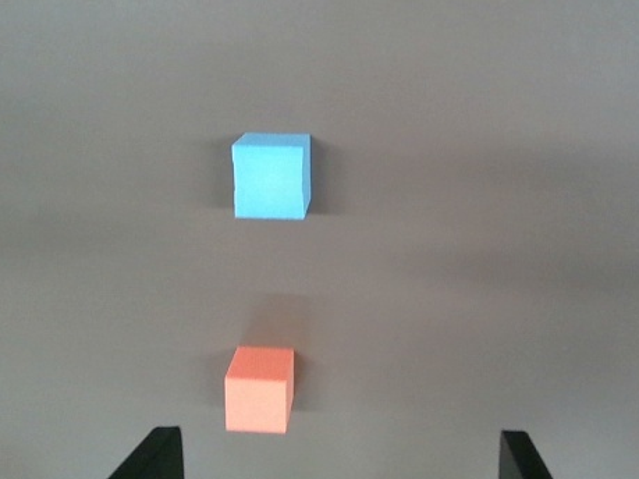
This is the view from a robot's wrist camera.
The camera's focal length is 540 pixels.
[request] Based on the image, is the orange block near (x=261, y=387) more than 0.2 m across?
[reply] No.
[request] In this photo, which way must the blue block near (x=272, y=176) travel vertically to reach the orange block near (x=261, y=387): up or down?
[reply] Down.
